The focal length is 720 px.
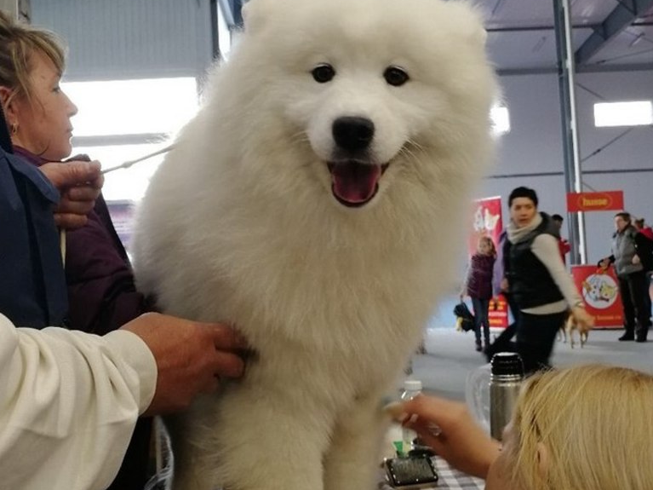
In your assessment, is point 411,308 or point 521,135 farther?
point 521,135

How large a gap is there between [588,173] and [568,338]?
6.93 meters

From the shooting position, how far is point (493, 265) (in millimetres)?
6860

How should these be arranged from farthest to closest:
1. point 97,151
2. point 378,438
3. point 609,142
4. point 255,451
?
point 609,142
point 97,151
point 378,438
point 255,451

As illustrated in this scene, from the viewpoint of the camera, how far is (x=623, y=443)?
2.56 feet

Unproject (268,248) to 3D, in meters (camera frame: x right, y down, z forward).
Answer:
(-0.10, 0.01, 1.23)

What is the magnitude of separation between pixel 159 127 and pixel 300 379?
5668mm

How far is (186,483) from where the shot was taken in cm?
158

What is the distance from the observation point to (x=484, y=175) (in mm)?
1397

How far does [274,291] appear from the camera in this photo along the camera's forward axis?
121 centimetres

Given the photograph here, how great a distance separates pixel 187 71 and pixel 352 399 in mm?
6097

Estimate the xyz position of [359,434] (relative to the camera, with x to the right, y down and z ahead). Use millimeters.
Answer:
(64, 365, 1382)

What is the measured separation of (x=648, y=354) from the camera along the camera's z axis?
6.39 metres

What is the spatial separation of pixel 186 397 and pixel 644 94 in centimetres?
1388

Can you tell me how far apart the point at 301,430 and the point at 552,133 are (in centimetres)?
1292

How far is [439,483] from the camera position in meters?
1.95

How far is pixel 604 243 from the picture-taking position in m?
13.1

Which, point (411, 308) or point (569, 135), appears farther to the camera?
point (569, 135)

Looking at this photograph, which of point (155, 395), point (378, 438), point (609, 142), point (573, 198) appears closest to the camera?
point (155, 395)

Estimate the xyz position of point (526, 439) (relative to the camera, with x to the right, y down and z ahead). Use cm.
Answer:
(24, 23, 85)

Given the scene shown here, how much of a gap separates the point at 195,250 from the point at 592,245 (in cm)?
1293

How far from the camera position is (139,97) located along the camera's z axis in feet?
22.7

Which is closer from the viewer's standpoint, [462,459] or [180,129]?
[462,459]
